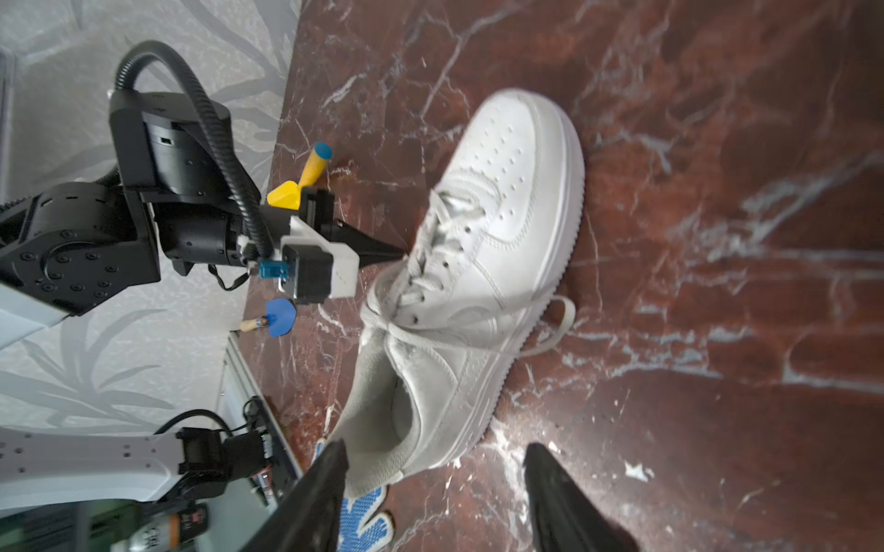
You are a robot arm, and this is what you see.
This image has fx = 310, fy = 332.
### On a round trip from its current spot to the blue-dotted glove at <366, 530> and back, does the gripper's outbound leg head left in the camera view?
Yes

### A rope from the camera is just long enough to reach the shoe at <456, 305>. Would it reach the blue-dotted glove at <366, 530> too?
No

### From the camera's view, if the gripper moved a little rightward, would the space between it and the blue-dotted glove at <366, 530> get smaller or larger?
Larger

